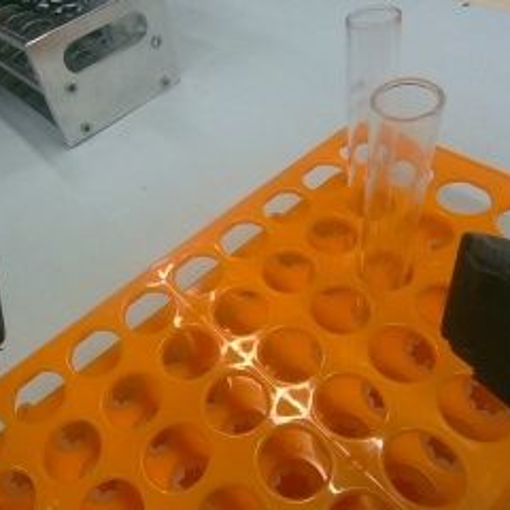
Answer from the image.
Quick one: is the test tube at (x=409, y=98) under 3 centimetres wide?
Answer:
Yep.
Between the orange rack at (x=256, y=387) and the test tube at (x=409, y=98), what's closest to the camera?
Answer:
The test tube.
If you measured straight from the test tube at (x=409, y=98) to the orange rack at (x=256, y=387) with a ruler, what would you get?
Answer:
88 millimetres.
